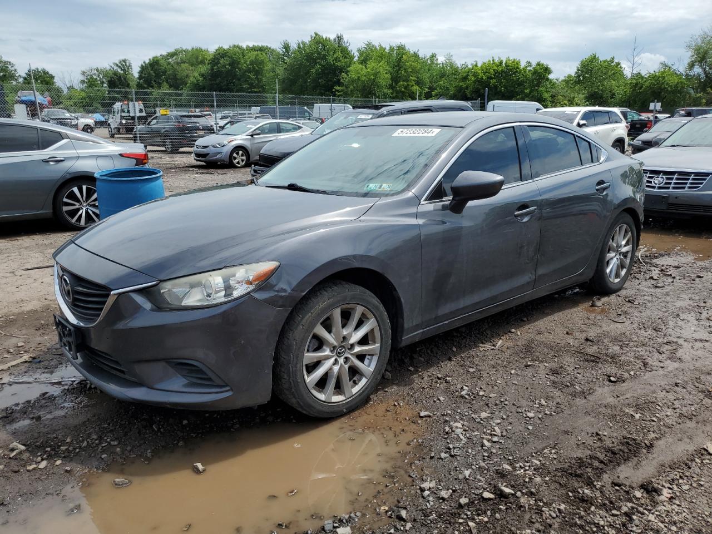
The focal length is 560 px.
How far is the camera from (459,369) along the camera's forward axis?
3.72m

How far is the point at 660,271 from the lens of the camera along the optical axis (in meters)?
5.99

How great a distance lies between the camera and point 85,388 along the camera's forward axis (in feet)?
11.5

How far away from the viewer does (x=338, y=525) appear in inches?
92.3

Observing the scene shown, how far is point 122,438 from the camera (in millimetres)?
2953

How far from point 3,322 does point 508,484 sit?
411 cm

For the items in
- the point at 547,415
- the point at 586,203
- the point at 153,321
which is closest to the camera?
the point at 153,321

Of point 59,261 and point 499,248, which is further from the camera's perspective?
point 499,248

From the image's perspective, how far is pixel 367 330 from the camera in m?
3.14

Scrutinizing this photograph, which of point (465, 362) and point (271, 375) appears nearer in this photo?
point (271, 375)

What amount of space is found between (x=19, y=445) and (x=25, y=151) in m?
5.70

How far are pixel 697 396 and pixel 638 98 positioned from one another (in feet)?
162

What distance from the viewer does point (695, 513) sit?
2.36m

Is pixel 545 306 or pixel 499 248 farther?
pixel 545 306

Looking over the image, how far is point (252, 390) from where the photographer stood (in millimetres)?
2768

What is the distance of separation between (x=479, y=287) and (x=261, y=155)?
8.69 m

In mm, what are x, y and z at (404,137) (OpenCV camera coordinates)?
(337, -896, 3895)

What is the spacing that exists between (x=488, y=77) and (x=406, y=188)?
43655mm

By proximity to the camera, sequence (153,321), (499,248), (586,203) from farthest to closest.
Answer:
(586,203), (499,248), (153,321)

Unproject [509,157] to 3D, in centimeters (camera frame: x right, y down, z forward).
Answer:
(109, -78, 400)

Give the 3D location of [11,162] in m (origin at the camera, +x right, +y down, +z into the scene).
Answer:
(-4.39, -1.33, 7.17)

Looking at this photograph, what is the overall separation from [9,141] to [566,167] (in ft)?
22.4

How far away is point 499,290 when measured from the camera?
3.89m
